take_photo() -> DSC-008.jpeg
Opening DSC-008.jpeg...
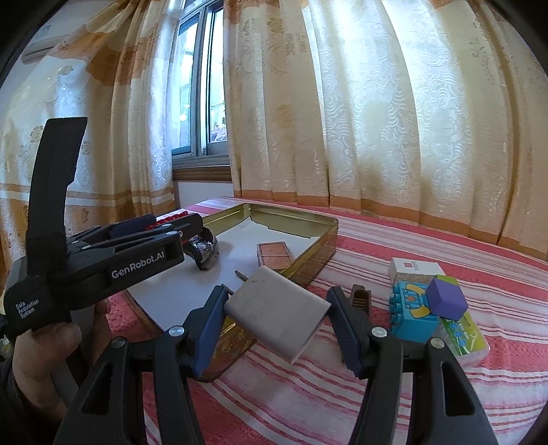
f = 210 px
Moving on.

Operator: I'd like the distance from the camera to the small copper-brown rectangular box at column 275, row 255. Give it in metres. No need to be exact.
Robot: 0.28 m
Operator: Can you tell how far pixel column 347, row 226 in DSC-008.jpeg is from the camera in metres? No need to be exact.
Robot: 0.44 m
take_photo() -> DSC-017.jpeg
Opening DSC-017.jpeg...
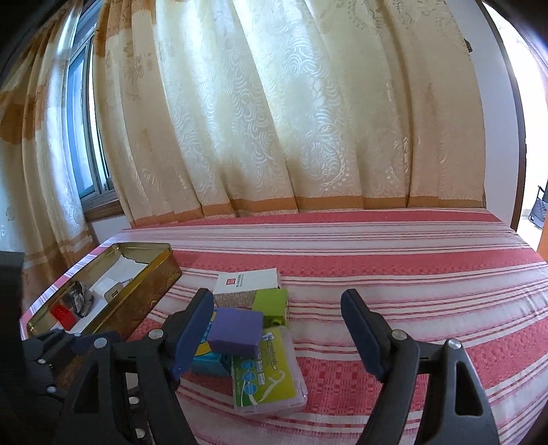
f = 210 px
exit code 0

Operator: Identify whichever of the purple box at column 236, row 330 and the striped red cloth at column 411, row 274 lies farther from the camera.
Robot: the striped red cloth
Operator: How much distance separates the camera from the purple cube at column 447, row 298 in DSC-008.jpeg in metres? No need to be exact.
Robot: 0.14 m
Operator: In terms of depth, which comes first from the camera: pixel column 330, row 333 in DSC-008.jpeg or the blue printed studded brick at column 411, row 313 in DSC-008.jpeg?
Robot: the blue printed studded brick at column 411, row 313 in DSC-008.jpeg
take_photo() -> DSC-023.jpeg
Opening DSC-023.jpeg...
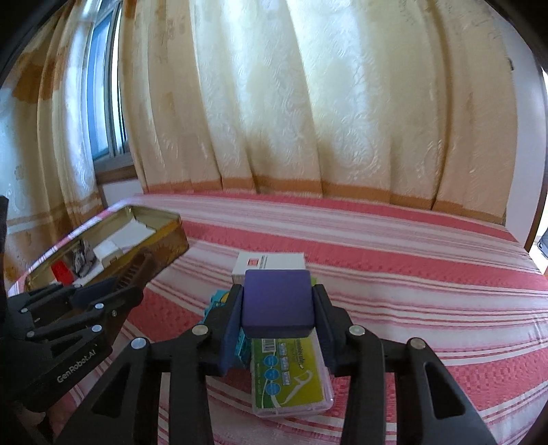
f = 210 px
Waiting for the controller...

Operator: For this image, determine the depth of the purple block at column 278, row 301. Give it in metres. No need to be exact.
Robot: 0.11 m
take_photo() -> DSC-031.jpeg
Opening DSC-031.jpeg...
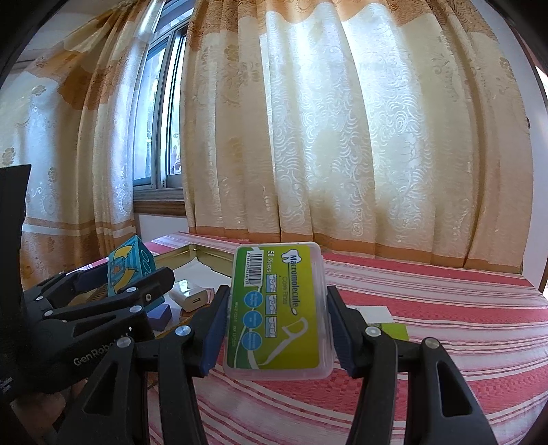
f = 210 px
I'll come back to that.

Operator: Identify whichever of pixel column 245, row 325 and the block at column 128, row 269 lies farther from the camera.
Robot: the block at column 128, row 269
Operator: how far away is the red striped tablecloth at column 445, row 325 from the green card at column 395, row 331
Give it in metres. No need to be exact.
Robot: 0.12 m
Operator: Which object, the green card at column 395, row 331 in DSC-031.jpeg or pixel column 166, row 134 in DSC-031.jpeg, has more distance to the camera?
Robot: pixel column 166, row 134 in DSC-031.jpeg
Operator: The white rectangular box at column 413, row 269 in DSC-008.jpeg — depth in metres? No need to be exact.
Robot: 0.23 m
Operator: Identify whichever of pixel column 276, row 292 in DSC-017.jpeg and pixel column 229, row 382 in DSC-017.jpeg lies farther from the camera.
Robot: pixel column 276, row 292 in DSC-017.jpeg
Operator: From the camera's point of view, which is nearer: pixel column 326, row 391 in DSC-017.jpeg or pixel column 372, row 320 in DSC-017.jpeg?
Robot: pixel column 372, row 320 in DSC-017.jpeg
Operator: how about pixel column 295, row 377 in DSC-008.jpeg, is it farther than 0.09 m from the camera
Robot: yes
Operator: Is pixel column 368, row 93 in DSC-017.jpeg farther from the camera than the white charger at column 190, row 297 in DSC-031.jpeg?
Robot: yes
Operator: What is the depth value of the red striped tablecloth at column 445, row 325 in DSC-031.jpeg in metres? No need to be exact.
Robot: 0.21 m
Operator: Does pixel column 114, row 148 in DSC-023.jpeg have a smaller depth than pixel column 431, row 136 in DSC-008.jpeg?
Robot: no
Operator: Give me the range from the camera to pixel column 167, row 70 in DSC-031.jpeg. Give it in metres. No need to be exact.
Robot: 0.70 m
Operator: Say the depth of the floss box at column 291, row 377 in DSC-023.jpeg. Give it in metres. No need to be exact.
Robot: 0.12 m
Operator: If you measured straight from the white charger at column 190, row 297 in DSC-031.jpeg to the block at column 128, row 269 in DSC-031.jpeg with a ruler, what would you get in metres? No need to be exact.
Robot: 0.11 m
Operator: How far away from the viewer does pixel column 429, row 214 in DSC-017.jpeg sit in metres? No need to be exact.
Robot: 0.37 m
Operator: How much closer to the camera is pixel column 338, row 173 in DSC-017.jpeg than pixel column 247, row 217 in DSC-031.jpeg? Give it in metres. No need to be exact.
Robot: 0.16 m
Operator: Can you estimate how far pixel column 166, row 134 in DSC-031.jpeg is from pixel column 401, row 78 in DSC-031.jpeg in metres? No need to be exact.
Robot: 0.96 m
